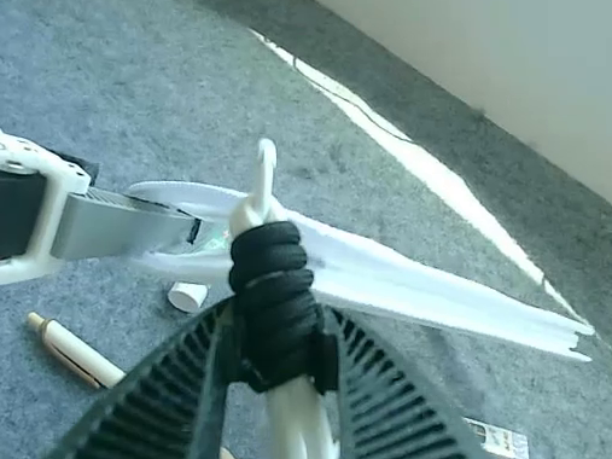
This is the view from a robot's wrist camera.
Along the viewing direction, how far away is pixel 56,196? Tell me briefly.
The depth of pixel 56,196 is 7.5 inches.
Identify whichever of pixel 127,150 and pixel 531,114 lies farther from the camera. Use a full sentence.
Between pixel 127,150 and pixel 531,114, the more distant from the lens is pixel 531,114.
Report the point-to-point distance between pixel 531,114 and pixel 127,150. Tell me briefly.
Straight-line distance, pixel 531,114 to pixel 127,150: 14.0 inches.
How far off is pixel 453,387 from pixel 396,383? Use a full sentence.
The vector from pixel 396,383 to pixel 453,387 has a length of 9.7 inches.
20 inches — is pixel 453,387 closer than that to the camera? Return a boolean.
true
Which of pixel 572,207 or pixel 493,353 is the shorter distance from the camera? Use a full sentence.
In this photo, of pixel 572,207 and pixel 493,353, the one closer to the camera is pixel 493,353.
